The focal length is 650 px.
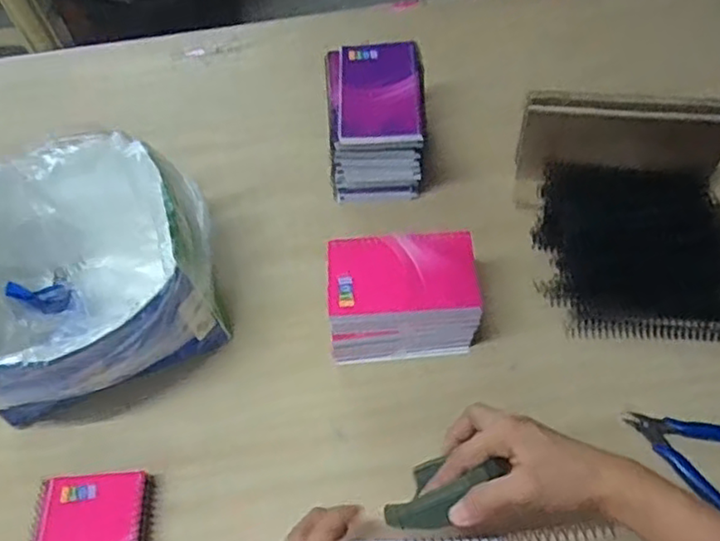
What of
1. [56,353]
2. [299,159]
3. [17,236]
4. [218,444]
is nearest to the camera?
[56,353]

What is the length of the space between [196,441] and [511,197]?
0.415m

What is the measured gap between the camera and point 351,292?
575 mm

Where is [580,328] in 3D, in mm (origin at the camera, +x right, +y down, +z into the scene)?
(213, 57, 631)

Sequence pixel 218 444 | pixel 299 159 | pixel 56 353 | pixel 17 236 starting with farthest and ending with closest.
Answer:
pixel 299 159 > pixel 17 236 > pixel 218 444 > pixel 56 353

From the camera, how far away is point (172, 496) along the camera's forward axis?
566mm

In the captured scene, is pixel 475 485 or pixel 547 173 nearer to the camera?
pixel 475 485

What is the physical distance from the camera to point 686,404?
595mm

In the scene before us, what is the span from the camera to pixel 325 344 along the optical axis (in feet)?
2.072

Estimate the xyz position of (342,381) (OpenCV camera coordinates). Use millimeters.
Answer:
(-16, 104, 614)

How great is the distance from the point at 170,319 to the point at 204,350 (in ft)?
0.283

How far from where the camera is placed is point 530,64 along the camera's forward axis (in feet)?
3.156

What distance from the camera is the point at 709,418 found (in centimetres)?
58.8

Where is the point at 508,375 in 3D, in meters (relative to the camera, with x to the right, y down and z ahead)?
(0.144, 0.101, 0.629)

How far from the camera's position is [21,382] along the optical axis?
51.7 centimetres

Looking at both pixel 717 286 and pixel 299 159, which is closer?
pixel 717 286

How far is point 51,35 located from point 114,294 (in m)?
2.300

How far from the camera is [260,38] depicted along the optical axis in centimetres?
94.6

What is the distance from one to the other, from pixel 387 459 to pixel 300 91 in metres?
0.466

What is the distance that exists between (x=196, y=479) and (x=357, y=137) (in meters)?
0.352

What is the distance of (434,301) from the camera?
56.5cm

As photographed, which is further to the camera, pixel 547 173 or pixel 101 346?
pixel 547 173

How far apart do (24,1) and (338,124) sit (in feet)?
7.661
